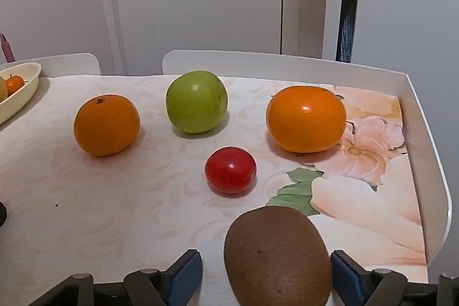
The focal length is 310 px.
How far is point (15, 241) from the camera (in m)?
0.171
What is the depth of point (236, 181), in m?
0.198
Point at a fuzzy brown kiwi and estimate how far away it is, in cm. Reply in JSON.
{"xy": [278, 268], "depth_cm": 11.4}
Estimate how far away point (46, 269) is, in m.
0.157
